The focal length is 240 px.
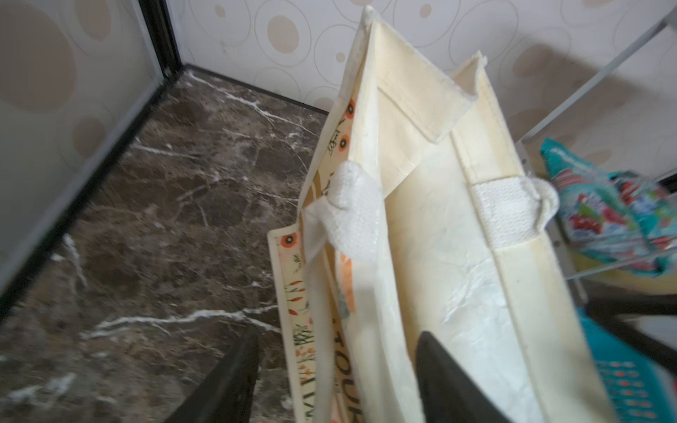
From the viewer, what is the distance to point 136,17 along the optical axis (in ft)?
1.297

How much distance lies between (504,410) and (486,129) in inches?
5.93

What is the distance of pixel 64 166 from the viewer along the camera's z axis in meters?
0.329

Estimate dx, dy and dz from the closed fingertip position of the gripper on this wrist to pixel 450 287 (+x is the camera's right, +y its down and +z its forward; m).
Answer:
(0.070, -0.009, 0.048)

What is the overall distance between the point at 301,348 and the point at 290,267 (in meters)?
0.100

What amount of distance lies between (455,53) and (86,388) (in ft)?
2.205

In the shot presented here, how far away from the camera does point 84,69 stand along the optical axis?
1.071 feet

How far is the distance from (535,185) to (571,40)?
463 mm

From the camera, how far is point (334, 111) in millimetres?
132

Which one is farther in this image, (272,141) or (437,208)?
(272,141)

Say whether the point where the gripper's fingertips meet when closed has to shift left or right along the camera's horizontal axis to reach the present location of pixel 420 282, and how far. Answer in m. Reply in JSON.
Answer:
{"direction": "right", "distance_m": 0.055}

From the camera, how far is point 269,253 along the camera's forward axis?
34.3 cm

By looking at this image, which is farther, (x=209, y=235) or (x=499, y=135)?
(x=209, y=235)

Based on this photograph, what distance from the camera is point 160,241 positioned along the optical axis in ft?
1.017

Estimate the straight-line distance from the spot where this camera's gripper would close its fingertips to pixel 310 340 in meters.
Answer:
0.238

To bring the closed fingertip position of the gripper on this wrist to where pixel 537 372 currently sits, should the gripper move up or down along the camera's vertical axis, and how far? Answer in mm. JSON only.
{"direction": "down", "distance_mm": 27}

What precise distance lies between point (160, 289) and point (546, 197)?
37.9 cm

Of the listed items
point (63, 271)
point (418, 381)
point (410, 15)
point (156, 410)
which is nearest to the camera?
point (418, 381)

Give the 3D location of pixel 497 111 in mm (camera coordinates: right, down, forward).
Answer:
(105, -62, 153)

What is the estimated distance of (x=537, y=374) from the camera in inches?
4.84

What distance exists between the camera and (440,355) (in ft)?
0.260

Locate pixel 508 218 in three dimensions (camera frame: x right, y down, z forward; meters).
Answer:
(0.103, 0.003, 0.140)

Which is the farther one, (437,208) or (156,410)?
(156,410)

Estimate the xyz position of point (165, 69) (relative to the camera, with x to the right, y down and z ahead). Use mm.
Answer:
(-343, -269, 474)

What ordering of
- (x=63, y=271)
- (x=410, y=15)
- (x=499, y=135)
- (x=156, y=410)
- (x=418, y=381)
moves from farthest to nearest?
(x=410, y=15), (x=63, y=271), (x=156, y=410), (x=499, y=135), (x=418, y=381)

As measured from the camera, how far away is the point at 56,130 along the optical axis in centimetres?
30.8

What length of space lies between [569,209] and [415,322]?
281 mm
